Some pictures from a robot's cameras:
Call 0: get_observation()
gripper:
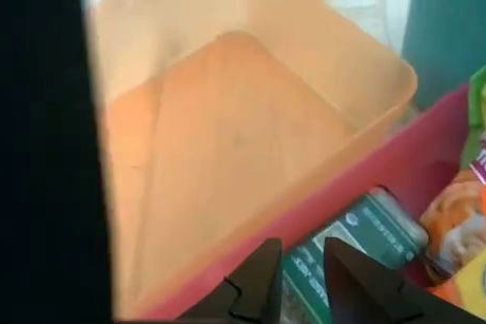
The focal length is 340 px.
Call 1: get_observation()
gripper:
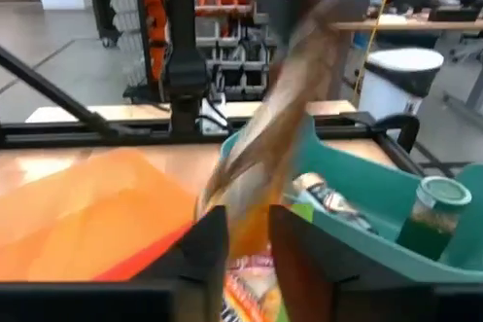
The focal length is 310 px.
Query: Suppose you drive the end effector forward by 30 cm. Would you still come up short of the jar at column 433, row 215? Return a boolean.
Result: false
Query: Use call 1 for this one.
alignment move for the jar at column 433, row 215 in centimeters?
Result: 20.3 right, 10.0 down
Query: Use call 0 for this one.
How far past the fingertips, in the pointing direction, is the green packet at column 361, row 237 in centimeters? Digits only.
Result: 4.7
